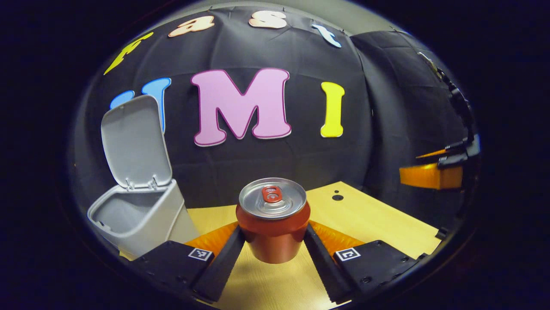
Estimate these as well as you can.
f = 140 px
Find the depth of pixel [294, 198]. In millimetres, please.
The depth is 106 mm.

Find the depth of pixel [265, 175]. In millimetres, please.
The depth is 567 mm.

Find the depth of pixel [290, 91]. In millimetres, please.
The depth is 464 mm.

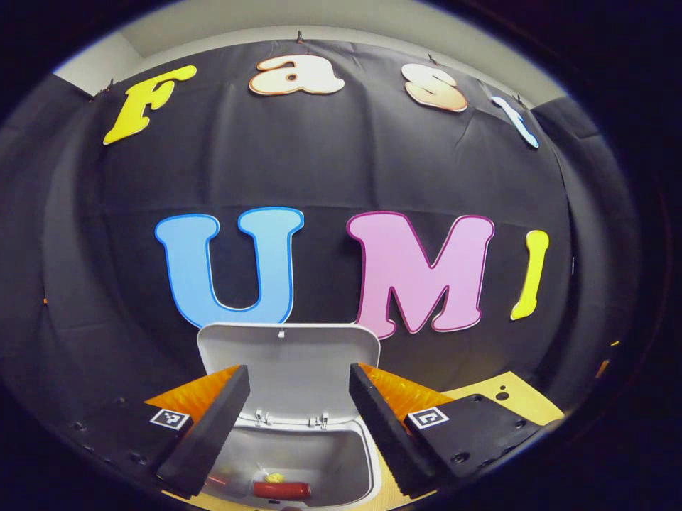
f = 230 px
Find the depth of pixel [329, 221]. In millimetres, please.
The depth is 431 mm.

Find the depth of pixel [241, 106]. In millimetres, please.
The depth is 373 mm.

Find the depth of pixel [241, 128]. In millimetres, please.
The depth is 381 mm.

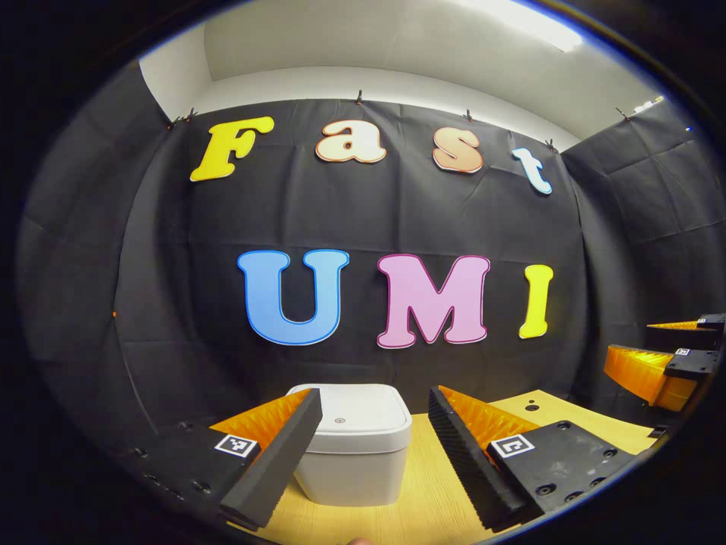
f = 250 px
Find the depth of pixel [361, 299]. In millimetres, please.
The depth is 683 mm.

Find the depth of pixel [317, 213]. In millimetres, please.
The depth is 685 mm.

Find the depth of pixel [217, 176]. In millimetres, please.
The depth is 662 mm.

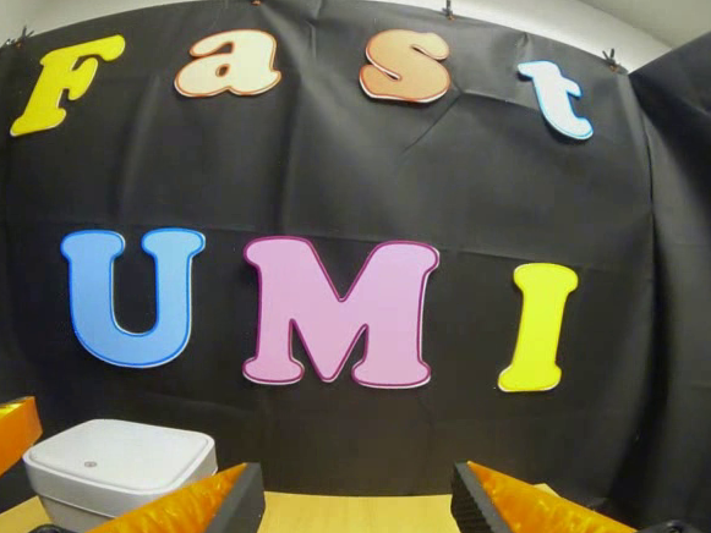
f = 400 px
Find the depth of pixel [652, 154]. In millimetres, please.
The depth is 807 mm.

Find the depth of pixel [311, 226]. In millimetres, please.
The depth is 689 mm.

Find the depth of pixel [63, 249]. In millimetres, please.
The depth is 617 mm.

